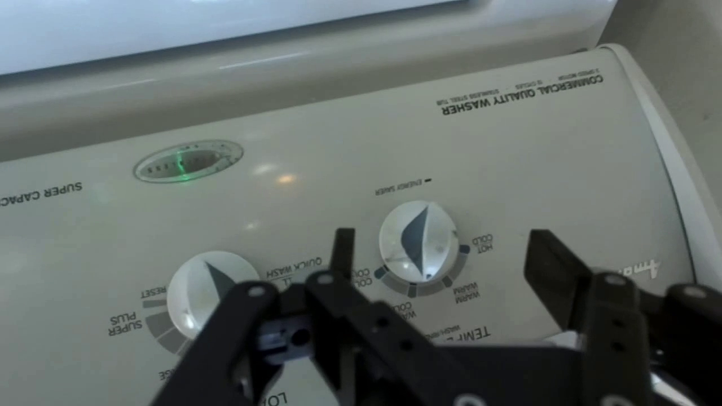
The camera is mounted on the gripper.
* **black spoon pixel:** not in view
